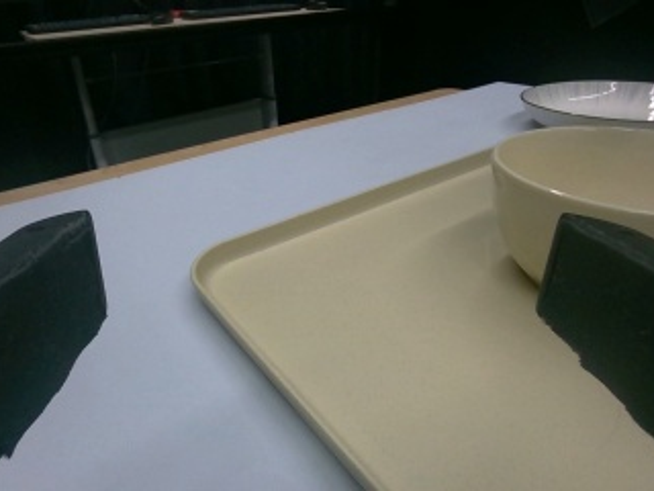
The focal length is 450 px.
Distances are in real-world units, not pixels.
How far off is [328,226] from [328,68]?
154.1cm

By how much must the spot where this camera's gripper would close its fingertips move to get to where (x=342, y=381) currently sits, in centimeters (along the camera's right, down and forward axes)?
(1.0, 6.2, 8.1)

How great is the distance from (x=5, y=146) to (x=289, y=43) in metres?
1.071

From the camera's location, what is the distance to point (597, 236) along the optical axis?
0.073 metres

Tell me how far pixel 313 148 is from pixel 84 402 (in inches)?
13.56

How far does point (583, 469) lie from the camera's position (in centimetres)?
15.5

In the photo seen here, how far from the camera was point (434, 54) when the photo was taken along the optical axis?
4.460ft

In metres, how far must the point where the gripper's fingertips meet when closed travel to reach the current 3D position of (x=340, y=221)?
0.206

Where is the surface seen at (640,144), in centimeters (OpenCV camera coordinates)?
(17.9, -5.8, 26.7)

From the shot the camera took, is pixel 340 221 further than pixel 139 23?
No

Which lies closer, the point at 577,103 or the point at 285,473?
the point at 285,473

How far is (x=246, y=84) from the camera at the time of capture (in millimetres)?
1707

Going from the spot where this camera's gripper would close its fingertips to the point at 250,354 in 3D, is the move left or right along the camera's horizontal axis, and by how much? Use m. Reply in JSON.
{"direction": "left", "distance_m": 0.030}

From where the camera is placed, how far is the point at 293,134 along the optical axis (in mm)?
510

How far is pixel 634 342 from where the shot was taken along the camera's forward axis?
67 millimetres

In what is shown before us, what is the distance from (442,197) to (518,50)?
906mm

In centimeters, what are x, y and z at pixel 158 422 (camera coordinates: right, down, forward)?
(-6.7, 7.0, 17.1)

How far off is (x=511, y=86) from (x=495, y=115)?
0.584ft

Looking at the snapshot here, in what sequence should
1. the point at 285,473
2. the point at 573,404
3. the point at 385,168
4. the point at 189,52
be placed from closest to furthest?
the point at 285,473 < the point at 573,404 < the point at 385,168 < the point at 189,52

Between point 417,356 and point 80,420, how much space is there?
0.145 metres

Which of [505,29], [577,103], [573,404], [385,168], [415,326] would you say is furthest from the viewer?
[505,29]

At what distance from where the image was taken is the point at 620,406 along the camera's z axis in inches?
7.08

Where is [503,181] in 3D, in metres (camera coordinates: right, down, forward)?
(0.085, -0.031, 0.223)

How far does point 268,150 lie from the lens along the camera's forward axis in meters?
0.466

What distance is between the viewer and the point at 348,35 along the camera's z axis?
1.668 m

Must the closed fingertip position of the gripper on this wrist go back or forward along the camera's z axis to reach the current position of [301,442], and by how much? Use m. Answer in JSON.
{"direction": "forward", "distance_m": 0.056}

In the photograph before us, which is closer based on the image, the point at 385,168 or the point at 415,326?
the point at 415,326
